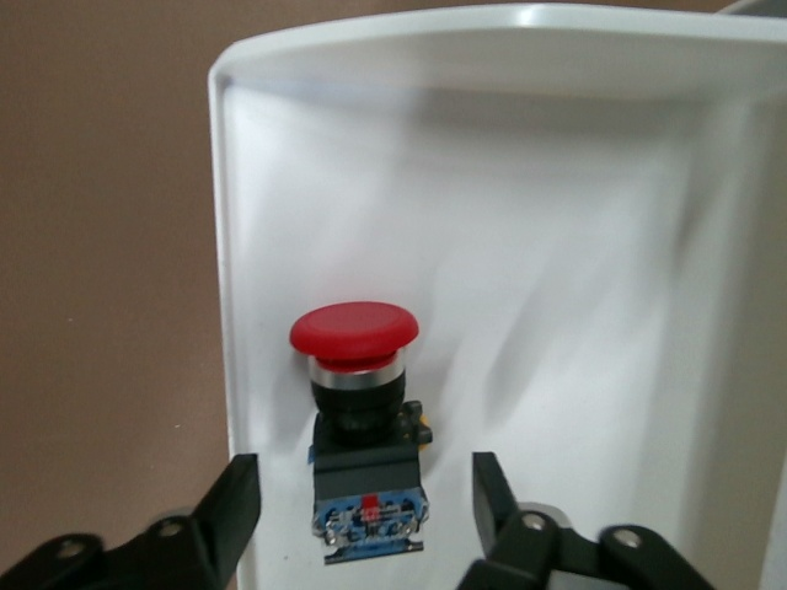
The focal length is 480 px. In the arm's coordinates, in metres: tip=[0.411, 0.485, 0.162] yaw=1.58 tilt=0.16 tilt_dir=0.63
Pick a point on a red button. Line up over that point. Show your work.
Red button: pixel (357, 332)
Where the gripper would land: (365, 470)
Offset right in the image ≈ -0.001 m
Offset up in the image ≈ 0.056 m
Image right, in the arm's axes = (cos(yaw), sin(yaw)) = (cos(1.58), sin(1.58)) = (-0.009, 1.000)
Image up, in the arm's axes = (-sin(yaw), cos(yaw)) = (-1.000, -0.009)
Move = offset right * image right + offset up * image up = -0.001 * (-0.009, 1.000) + 0.056 * (-1.000, -0.009) = (-0.056, -0.002) m
Goal = tip + move = (0.411, 0.485) + (-0.056, -0.002) = (0.355, 0.483) m
Length of the move = sqrt((-0.056)^2 + (-0.002)^2) = 0.056 m
Lined up already (within 0.02 m)? 0.056 >= 0.02, so no
